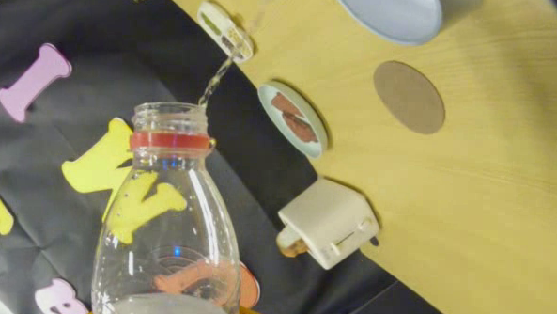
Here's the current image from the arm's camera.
Guess how far the cream-coloured boxy block near (328, 222) is from the lens.
Options: 57.4 cm | 111.4 cm
57.4 cm
Guess how far pixel (36, 277) is from the lens.
Options: 77.6 cm | 20.4 cm | 39.8 cm | 10.5 cm
77.6 cm
Guess how far pixel (325, 213) is from the lens.
Options: 87.7 cm | 59.0 cm
59.0 cm
Guess how far pixel (51, 4) is from the lens.
Options: 141.9 cm | 66.7 cm
66.7 cm
